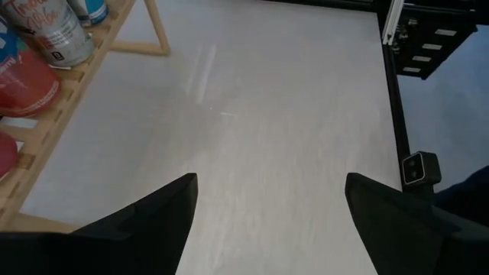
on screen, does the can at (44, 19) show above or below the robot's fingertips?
Above.
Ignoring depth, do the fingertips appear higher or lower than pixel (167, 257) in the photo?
Higher.
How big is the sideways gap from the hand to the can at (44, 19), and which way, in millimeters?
205 mm left.
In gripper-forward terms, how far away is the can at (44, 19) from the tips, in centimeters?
16.4 cm.
